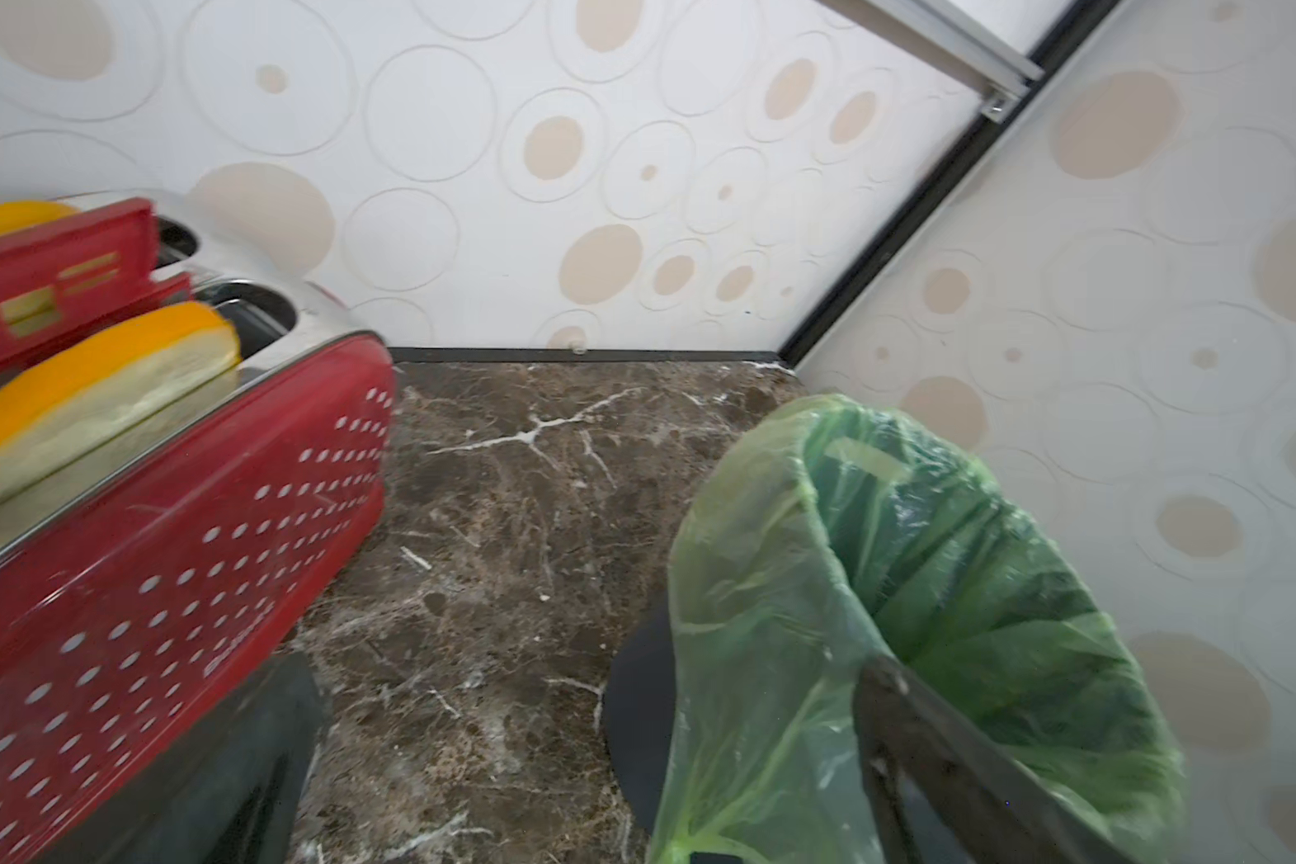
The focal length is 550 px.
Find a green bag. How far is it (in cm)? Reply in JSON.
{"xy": [928, 571], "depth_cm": 34.8}
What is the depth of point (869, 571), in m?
0.376
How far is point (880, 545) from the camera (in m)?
0.371
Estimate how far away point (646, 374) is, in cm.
69.3
